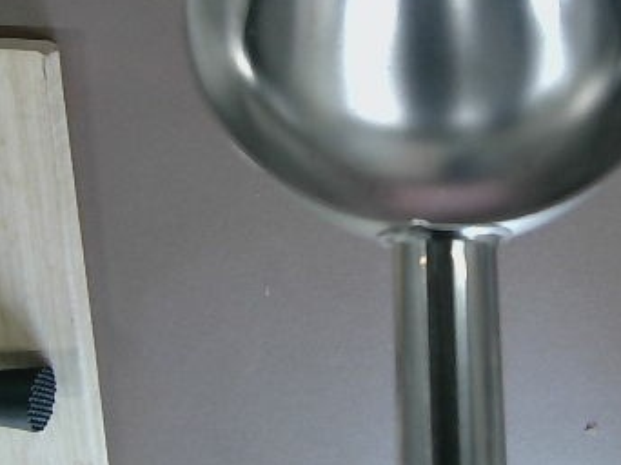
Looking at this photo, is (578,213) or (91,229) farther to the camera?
(91,229)

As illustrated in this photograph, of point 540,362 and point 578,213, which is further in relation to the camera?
point 540,362

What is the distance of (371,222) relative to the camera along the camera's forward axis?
4.74 inches

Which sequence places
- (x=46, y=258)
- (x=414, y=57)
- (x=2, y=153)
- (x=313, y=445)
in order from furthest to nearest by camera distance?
(x=313, y=445) > (x=46, y=258) > (x=2, y=153) > (x=414, y=57)

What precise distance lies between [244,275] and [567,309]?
16.6cm

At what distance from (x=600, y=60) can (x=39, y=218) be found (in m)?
0.340

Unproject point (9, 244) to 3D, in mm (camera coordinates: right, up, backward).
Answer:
(-143, -5, -417)

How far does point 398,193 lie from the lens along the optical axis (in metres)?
0.115

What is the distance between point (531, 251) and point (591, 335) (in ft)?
0.200

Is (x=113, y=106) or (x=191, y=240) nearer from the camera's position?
(x=113, y=106)

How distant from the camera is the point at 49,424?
1.544 feet

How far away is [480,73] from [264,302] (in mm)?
340

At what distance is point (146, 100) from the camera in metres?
0.392

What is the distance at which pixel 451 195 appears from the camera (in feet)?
0.374

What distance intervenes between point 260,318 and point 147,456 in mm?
117

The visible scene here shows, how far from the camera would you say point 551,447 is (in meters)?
0.473

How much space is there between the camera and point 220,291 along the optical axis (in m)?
0.440

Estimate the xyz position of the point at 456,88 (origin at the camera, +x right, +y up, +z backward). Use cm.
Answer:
(1.9, 1.9, -10.9)

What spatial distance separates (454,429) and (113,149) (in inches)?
12.77

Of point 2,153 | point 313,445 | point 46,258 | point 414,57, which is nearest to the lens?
point 414,57

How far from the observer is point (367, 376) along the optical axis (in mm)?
459

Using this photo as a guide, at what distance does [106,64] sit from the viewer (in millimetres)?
385

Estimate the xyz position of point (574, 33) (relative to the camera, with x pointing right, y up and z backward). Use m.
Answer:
(0.037, 0.027, -0.112)
